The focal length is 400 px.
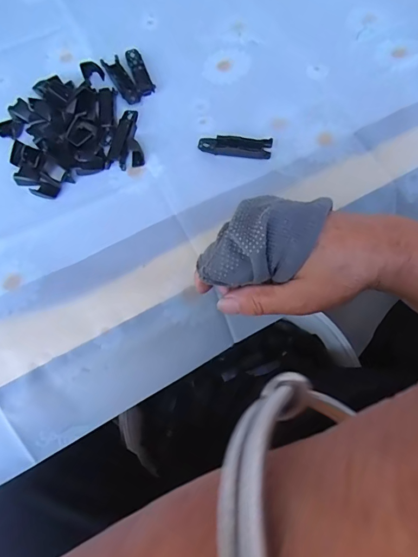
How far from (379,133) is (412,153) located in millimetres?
34

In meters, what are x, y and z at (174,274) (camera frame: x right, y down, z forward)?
(-0.027, -0.003, 0.317)

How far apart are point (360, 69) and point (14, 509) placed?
0.485m

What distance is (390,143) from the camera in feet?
1.149

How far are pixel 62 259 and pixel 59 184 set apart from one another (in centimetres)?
7.5

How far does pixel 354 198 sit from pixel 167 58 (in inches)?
9.54

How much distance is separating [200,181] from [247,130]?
0.216 feet

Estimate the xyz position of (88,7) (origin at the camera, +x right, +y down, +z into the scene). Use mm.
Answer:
(-134, -301, 451)

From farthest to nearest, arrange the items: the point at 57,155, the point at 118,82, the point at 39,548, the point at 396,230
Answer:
1. the point at 118,82
2. the point at 57,155
3. the point at 39,548
4. the point at 396,230

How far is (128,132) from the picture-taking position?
36.8cm

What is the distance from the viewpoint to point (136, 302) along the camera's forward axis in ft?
1.016

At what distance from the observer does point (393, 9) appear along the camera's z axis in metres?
0.414

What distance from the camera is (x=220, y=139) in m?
0.359

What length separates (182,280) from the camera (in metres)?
0.315

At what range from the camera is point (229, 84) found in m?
0.393

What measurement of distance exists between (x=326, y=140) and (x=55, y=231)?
0.247 meters

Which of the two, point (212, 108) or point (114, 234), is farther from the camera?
point (212, 108)

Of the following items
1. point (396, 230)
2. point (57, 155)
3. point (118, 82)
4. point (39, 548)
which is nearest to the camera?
point (396, 230)

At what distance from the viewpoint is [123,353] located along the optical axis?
31.1 centimetres

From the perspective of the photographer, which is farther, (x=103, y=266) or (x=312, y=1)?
(x=312, y=1)

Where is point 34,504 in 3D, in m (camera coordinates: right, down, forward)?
(-0.130, 0.168, 0.295)

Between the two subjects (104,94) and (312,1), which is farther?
(312,1)

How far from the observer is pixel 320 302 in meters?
0.249
